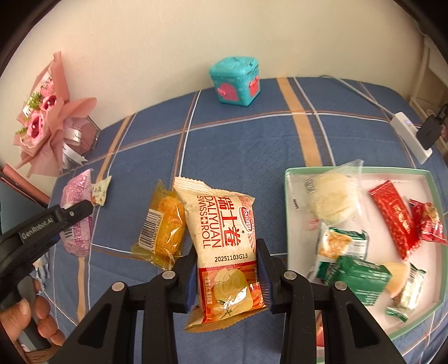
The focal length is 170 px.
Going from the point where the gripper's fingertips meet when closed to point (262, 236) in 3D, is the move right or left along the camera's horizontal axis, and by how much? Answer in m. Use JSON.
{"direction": "right", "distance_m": 0.042}

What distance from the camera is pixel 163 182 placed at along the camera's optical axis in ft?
0.878

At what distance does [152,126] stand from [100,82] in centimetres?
24.2

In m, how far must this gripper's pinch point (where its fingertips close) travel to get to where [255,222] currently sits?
0.087

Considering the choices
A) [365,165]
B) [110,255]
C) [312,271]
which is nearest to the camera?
[312,271]

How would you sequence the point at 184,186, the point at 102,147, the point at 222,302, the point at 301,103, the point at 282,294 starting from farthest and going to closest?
the point at 102,147 > the point at 301,103 > the point at 184,186 > the point at 222,302 > the point at 282,294

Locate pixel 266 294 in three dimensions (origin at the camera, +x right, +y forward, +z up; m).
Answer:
(0.020, 0.077, -0.050)

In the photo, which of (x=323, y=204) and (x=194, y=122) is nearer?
(x=323, y=204)

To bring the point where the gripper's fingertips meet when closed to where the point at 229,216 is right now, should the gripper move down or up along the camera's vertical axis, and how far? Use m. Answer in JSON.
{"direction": "up", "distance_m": 0.025}

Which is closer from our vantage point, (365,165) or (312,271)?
(312,271)

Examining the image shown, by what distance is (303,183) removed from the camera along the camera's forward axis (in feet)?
0.618

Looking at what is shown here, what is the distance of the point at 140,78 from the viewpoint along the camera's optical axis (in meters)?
0.324

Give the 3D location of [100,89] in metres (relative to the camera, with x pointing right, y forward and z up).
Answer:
(-0.363, 0.317, 0.310)

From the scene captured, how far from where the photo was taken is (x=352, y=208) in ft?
0.468

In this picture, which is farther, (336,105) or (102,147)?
(102,147)

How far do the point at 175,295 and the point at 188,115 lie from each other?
0.347 meters

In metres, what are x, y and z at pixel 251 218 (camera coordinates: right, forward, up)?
(0.016, 0.112, -0.014)

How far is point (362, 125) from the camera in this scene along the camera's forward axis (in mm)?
225

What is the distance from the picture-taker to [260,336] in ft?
0.491

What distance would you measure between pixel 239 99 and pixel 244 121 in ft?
0.185

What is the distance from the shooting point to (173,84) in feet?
1.162

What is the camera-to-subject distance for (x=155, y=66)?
301mm

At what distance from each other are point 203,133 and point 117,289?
0.278m

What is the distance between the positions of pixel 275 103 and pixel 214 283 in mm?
317

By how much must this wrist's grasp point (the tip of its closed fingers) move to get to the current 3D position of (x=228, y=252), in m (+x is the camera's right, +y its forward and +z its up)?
(0.000, -0.032, 0.004)

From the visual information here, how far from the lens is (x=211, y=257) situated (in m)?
0.094

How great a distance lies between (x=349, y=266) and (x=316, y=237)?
67 mm
